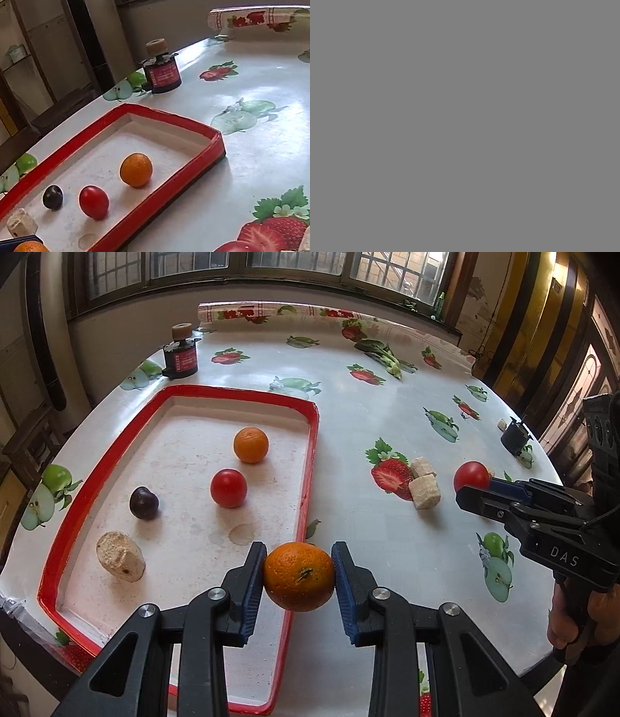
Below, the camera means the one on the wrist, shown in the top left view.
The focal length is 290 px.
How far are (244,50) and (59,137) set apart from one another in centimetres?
40.8

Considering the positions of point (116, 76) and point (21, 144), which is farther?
point (116, 76)

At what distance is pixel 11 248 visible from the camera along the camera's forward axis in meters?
0.185

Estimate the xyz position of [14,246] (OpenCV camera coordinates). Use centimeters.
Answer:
(-11.2, 7.9, 18.6)

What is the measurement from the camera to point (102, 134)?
426 millimetres

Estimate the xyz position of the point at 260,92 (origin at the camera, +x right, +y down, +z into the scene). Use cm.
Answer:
(14.9, -5.3, 39.8)

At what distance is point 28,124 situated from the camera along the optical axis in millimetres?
2084

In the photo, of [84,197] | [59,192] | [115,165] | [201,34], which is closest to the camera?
[84,197]

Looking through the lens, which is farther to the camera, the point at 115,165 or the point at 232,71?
the point at 232,71

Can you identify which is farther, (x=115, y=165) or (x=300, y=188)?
(x=115, y=165)

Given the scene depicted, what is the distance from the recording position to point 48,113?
5.716 ft

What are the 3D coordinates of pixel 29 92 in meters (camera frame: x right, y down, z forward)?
(-0.978, -0.306, 2.068)

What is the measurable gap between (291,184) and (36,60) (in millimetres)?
2097

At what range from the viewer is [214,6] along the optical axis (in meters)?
1.599

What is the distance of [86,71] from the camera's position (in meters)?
2.178

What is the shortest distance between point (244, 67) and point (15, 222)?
43.7cm

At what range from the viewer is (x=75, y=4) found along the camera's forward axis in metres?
1.845

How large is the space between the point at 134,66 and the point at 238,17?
1.702 metres

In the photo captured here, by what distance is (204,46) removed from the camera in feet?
2.165

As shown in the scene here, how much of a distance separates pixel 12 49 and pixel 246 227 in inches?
83.89

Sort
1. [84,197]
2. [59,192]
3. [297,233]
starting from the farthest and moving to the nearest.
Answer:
[59,192] → [84,197] → [297,233]

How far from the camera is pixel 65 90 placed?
224.8 centimetres

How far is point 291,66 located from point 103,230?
0.398m
